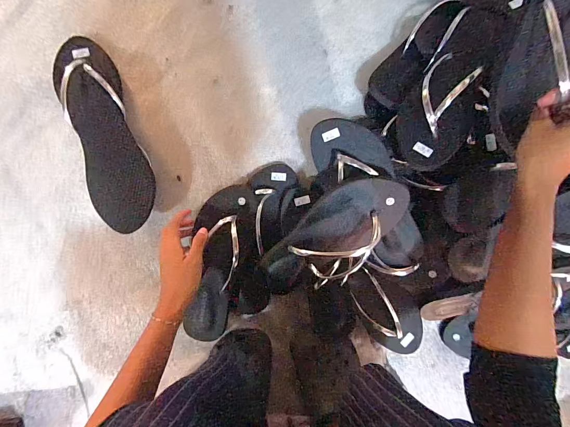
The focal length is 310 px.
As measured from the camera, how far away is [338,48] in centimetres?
51.3

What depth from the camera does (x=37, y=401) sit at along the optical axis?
51.8 cm

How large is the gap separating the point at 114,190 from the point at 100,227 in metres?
0.090

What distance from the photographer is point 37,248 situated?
1.672 ft

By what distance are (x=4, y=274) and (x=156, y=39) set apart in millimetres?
451

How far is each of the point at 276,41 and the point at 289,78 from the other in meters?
0.061

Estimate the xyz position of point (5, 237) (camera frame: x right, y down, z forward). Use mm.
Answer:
(-449, 38, 507)

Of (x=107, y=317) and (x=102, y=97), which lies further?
(x=107, y=317)

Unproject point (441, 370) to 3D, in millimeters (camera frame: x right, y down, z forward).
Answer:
(270, 270, 542)

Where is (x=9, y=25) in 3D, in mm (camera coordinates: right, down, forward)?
(-428, -291, 488)

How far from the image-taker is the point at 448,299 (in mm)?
527

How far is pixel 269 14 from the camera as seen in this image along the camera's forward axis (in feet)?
1.666

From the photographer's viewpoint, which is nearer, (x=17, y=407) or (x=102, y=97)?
(x=102, y=97)

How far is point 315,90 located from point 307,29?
0.321ft

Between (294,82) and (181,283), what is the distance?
1.179 feet

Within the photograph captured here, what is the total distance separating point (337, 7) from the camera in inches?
19.98

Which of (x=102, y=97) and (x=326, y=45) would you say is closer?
(x=102, y=97)

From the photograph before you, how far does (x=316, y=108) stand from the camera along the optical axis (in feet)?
1.708

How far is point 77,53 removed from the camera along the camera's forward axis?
48.8 centimetres

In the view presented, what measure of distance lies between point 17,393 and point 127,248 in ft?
0.979

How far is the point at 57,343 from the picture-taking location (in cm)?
51.5
